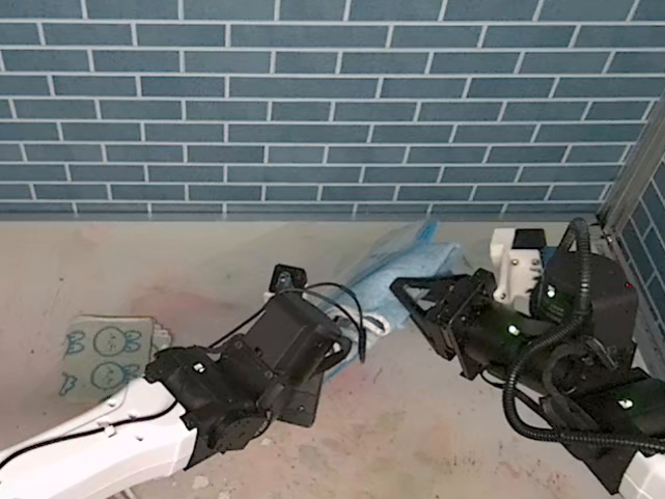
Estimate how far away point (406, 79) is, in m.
1.071
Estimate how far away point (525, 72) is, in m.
1.068
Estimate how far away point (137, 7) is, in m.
0.989
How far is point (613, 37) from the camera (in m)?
1.025
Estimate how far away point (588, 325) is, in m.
0.566
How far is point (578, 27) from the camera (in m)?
1.020
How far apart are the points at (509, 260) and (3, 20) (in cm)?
70.4
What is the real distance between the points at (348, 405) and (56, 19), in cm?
63.9
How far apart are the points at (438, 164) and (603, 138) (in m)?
0.245
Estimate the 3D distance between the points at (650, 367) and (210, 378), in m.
0.801
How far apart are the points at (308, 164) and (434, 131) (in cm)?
19.3
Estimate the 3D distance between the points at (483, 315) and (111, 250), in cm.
68.0
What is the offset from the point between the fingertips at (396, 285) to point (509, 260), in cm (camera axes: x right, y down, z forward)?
9.4, -2.3, -5.1
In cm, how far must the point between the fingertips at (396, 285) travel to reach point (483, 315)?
11.3
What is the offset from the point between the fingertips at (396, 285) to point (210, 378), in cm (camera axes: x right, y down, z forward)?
-18.4, 7.0, -18.4
